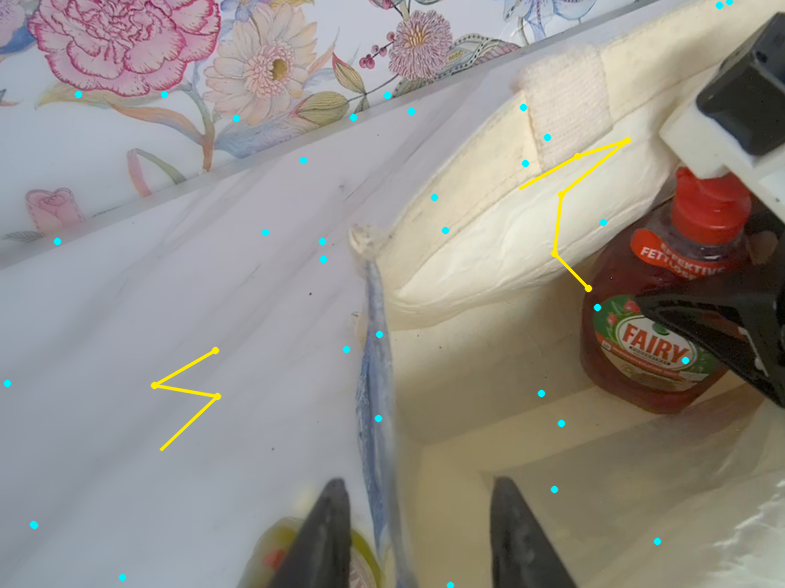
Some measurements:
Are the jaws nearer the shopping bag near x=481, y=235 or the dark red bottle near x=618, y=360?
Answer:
The shopping bag.
